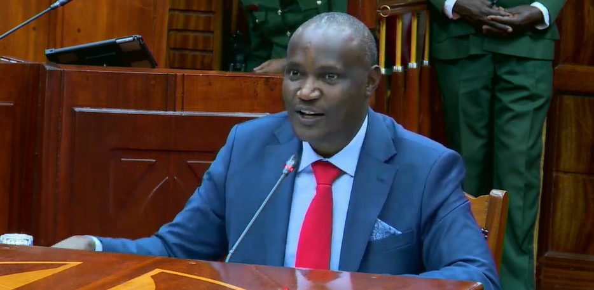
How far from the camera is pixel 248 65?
1043cm

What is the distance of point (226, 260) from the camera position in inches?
178

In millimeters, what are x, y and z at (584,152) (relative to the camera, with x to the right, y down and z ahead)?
(1433, 38, 10242)

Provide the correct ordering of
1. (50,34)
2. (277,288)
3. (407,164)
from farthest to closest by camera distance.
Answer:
(50,34) > (407,164) > (277,288)

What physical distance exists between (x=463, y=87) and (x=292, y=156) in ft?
14.5

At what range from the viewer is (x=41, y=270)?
12.9 ft

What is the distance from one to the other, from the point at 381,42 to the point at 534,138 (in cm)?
79

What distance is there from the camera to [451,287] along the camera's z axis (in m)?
3.78

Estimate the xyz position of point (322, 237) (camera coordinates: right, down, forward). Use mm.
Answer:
(57, 210, 4645)

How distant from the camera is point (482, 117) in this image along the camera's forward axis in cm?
902

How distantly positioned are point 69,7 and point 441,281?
7175mm

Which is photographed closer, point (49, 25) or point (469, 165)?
point (469, 165)

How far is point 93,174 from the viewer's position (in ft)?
26.5

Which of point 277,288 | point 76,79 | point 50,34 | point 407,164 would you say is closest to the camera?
point 277,288

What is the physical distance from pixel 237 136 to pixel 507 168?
3945 millimetres

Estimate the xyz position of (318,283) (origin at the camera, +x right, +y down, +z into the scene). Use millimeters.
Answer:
(40, 255, 3760)

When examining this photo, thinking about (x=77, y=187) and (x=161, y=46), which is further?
(x=161, y=46)

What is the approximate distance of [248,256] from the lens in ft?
15.9

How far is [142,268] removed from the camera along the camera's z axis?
3998 mm

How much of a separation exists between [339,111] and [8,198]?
362cm

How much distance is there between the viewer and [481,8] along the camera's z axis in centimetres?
869

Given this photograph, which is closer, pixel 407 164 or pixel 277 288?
pixel 277 288

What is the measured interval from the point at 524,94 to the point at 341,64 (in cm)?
427
